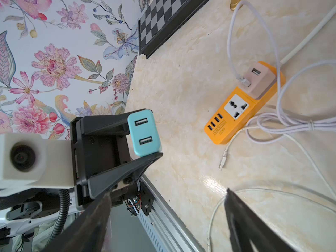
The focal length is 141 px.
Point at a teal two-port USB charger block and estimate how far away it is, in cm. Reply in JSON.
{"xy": [144, 133], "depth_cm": 12.6}
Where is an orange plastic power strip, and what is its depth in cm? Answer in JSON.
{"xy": [239, 113], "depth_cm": 25.8}
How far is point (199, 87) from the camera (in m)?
0.369
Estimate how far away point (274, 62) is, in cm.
24.9
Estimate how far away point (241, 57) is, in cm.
29.4
